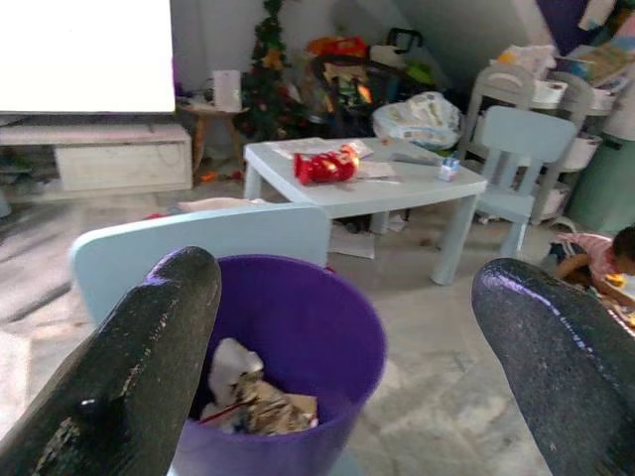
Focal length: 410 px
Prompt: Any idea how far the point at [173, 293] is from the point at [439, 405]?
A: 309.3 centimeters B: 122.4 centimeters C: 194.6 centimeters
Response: B

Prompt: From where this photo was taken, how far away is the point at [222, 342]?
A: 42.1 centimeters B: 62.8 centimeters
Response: B

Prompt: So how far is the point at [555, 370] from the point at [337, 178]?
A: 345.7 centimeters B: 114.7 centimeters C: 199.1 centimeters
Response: B

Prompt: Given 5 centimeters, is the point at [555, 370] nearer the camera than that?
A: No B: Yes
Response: A

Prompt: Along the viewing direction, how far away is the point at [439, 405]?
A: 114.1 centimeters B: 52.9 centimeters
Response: A

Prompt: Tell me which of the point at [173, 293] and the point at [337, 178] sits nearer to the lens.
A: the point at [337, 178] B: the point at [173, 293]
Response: B

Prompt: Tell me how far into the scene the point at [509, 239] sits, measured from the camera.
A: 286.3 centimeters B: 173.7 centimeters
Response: B

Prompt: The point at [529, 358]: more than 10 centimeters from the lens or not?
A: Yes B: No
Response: B

